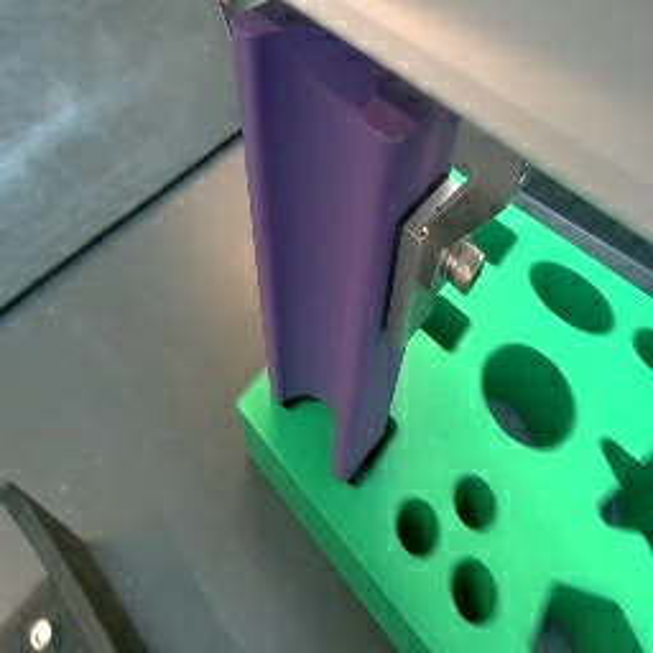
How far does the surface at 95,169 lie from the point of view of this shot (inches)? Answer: ~13.6 inches
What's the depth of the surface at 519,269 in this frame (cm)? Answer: ~27.2 centimeters
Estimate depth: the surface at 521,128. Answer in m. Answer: ~0.066 meters
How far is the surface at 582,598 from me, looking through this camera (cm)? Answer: ~18.6 centimeters
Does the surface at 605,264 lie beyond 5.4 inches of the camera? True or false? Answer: true
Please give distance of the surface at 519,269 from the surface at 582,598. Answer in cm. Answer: ~15.3 centimeters
